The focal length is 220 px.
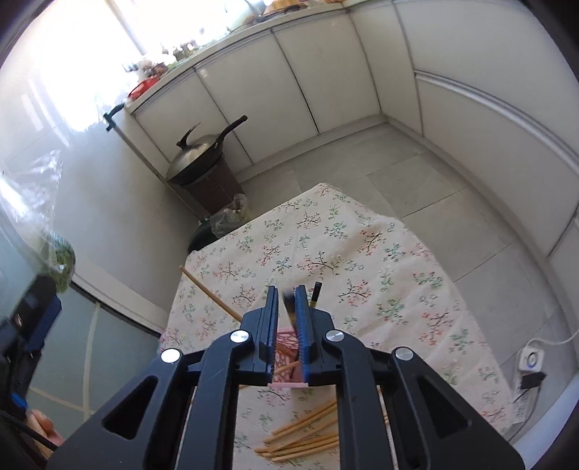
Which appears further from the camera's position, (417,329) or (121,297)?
(121,297)

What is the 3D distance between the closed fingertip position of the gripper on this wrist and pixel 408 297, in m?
0.271

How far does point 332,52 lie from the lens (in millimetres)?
786

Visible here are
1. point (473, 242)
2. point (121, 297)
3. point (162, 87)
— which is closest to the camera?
point (121, 297)

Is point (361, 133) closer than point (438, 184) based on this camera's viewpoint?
No

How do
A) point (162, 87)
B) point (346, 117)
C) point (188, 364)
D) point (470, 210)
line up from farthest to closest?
point (346, 117)
point (162, 87)
point (470, 210)
point (188, 364)

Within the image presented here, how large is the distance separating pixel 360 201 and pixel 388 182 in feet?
0.523

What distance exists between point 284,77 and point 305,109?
0.207 meters

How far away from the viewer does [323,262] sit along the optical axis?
410 mm

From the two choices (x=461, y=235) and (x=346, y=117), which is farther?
(x=346, y=117)

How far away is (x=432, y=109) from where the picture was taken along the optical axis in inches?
24.15

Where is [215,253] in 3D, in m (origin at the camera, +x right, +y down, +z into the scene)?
(-0.183, 0.038, 0.555)

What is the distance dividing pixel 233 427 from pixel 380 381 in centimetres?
5.2

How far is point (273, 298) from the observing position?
0.112 m

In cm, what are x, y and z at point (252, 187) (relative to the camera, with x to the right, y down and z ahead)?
(-19.0, -29.4, 122.7)

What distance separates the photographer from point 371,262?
14.88 inches

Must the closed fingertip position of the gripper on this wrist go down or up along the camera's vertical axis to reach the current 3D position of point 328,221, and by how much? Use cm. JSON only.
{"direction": "up", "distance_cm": 7.5}

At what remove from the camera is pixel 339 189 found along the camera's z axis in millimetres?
930

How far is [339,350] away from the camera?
71 millimetres

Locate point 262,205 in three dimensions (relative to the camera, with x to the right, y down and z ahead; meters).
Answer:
(-0.113, -0.167, 1.079)

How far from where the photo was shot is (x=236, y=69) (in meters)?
0.801

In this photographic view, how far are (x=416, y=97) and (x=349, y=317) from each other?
0.899m

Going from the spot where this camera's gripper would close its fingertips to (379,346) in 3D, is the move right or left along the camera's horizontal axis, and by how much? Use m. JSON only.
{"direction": "right", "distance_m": 0.137}

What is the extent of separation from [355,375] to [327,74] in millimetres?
1207

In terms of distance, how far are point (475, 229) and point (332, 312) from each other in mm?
611

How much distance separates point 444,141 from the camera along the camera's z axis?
656 mm

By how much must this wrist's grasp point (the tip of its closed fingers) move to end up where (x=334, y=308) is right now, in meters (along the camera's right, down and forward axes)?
(0.080, 0.080, 0.225)
